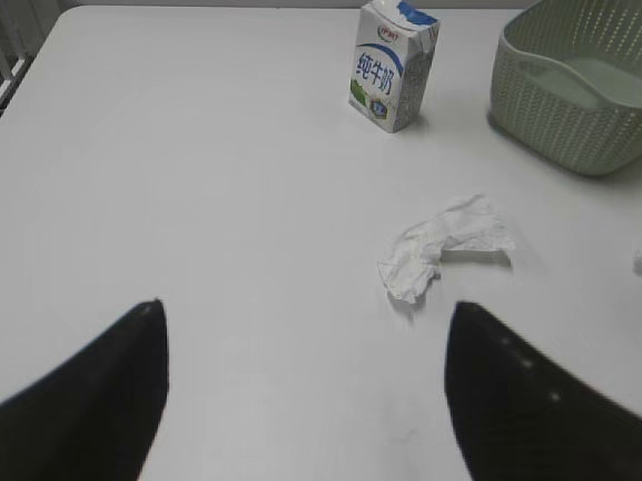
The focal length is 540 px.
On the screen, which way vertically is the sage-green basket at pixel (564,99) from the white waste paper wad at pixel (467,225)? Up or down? up
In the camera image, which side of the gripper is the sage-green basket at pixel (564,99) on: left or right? right
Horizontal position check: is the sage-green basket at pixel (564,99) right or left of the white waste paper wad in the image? right
